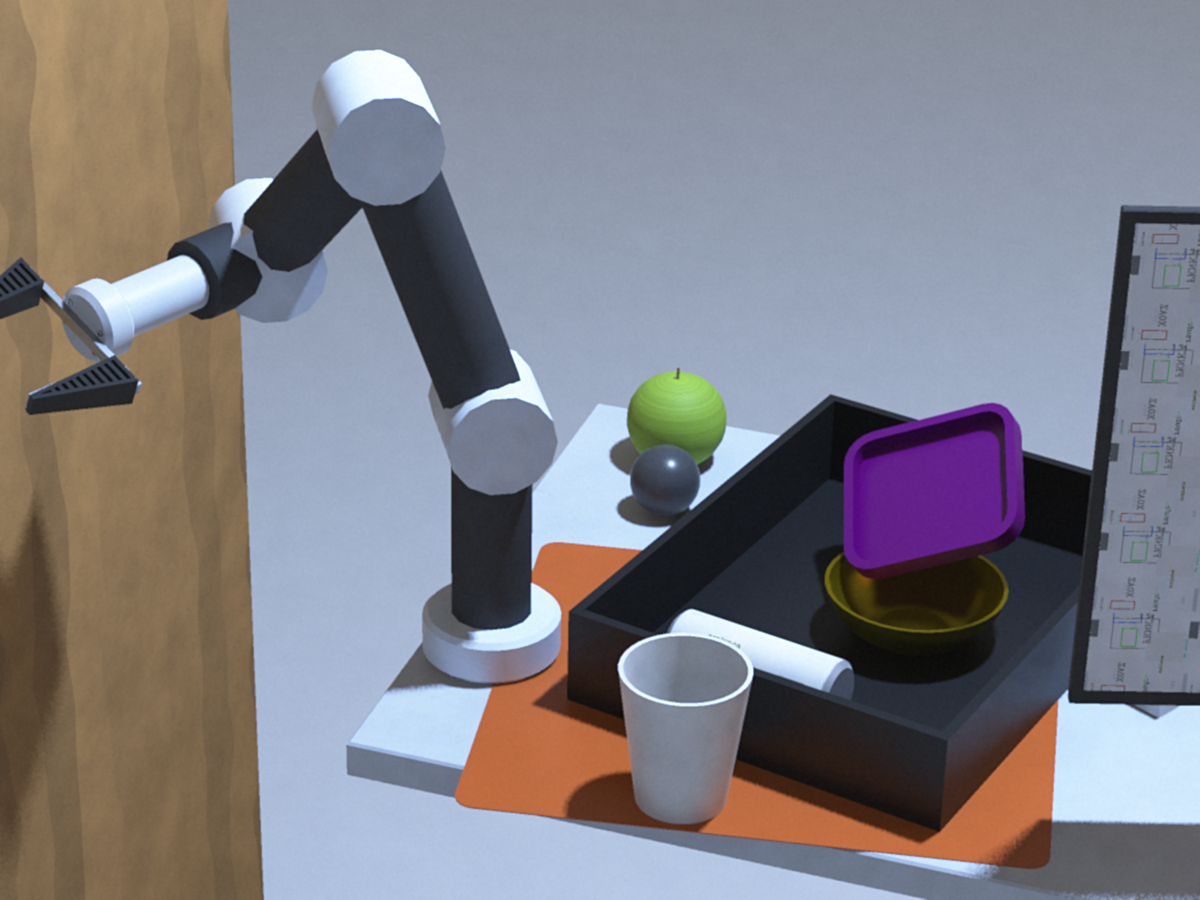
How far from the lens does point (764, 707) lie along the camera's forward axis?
2.165 meters

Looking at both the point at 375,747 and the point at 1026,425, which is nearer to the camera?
the point at 375,747

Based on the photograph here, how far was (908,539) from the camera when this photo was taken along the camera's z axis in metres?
2.343

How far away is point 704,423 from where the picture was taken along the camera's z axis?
8.298 ft

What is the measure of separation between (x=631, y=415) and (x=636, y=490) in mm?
91

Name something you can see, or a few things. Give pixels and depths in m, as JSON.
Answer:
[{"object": "cup", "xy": [683, 722], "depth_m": 2.076}, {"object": "tray", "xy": [933, 491], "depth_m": 2.356}]

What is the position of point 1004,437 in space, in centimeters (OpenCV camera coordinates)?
(30.5, -0.9, 235.1)

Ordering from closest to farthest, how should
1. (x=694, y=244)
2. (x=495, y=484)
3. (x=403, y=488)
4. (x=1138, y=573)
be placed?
(x=1138, y=573), (x=495, y=484), (x=403, y=488), (x=694, y=244)

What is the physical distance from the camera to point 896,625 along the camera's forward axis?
234.7 cm

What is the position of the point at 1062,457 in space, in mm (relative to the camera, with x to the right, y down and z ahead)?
(622, 10, 4193)

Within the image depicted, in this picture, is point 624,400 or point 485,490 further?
point 624,400

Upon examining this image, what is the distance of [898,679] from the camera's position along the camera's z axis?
7.509ft

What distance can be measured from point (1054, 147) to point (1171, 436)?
10.419ft

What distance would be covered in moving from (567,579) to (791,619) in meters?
0.180

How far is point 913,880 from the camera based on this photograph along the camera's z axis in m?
2.104

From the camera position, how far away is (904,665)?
230.6 centimetres

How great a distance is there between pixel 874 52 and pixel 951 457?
3.199 m

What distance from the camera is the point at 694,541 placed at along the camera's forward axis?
2359 mm
